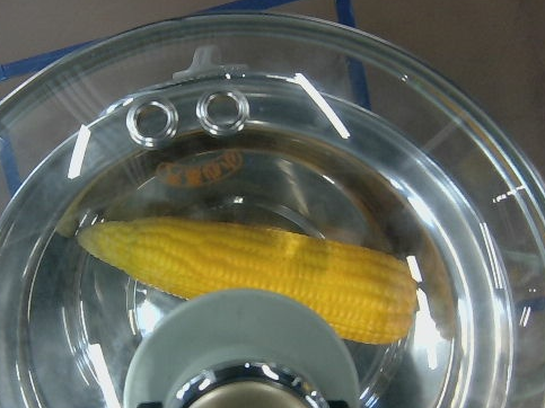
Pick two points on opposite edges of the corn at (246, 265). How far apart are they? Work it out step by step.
Actual size ≈ 16.4 cm
Edge pixels: (90, 226), (415, 308)
Apparent size = √((415 − 90)² + (308 − 226)²) = 335 px
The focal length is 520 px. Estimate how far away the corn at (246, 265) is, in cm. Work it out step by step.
Distance = focal length × actual size / apparent size = 520 × 16.4 / 335 = 25.5 cm
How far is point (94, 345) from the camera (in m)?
0.257
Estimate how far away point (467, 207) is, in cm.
19.8
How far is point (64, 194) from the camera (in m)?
0.212
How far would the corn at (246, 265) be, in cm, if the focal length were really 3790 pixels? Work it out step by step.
Distance = focal length × actual size / apparent size = 3790 × 16.4 / 335 = 185.5 cm
